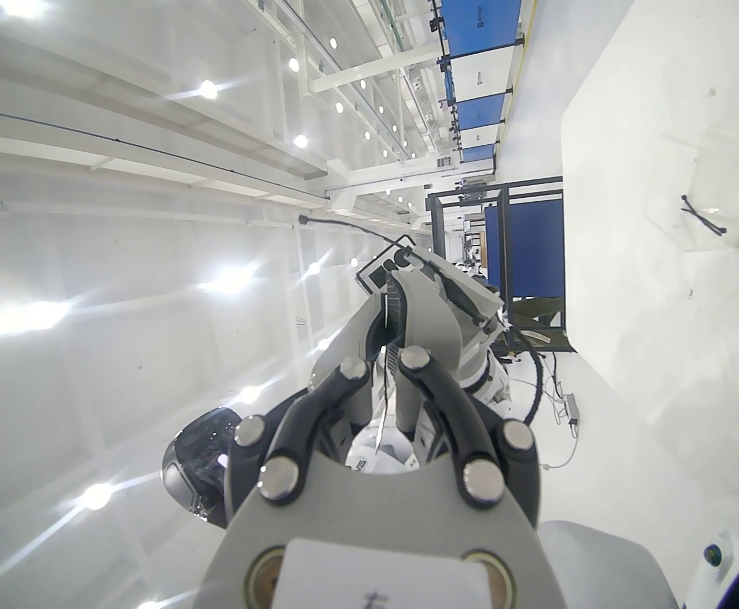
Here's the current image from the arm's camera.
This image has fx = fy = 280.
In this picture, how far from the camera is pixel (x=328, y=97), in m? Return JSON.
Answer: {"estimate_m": 4.516}
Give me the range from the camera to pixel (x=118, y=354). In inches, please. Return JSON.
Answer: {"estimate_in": 99.1}
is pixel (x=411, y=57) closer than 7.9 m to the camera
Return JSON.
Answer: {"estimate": true}
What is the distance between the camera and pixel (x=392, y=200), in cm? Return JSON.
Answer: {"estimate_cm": 590.6}
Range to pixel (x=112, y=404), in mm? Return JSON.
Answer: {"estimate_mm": 2470}
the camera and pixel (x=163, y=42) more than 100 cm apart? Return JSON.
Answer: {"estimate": true}
